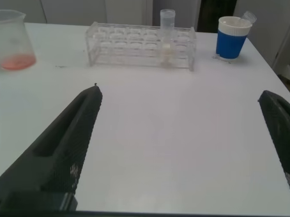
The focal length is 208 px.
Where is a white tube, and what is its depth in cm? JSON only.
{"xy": [167, 35], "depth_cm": 46.0}
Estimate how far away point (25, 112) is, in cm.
34.9
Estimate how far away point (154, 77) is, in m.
0.449
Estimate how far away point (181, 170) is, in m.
0.282
